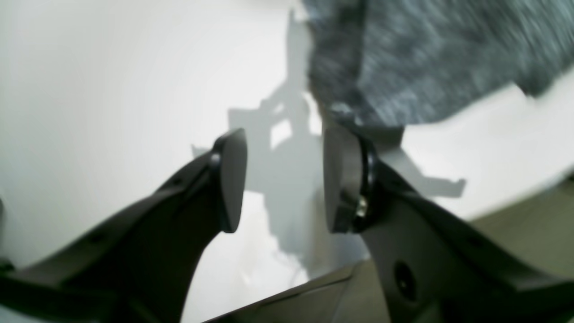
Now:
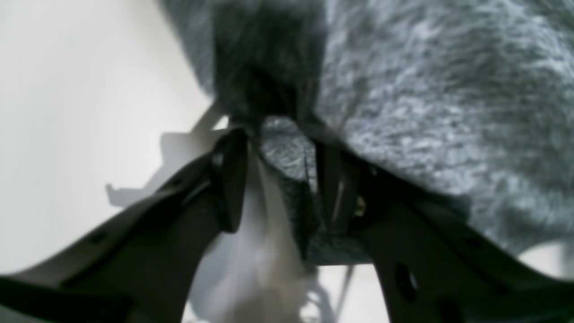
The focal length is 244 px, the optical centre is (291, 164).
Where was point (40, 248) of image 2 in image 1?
hidden
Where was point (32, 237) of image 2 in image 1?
hidden
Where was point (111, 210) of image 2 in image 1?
hidden
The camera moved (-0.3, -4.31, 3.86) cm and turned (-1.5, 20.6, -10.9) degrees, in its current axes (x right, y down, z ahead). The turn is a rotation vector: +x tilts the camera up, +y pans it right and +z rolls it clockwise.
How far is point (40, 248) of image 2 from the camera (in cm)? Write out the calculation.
Match in image 1: hidden, so can't triangulate
Estimated depth ≈ 13.7 cm
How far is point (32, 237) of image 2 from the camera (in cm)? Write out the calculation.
Match in image 1: hidden, so can't triangulate
Estimated depth ≈ 13.4 cm
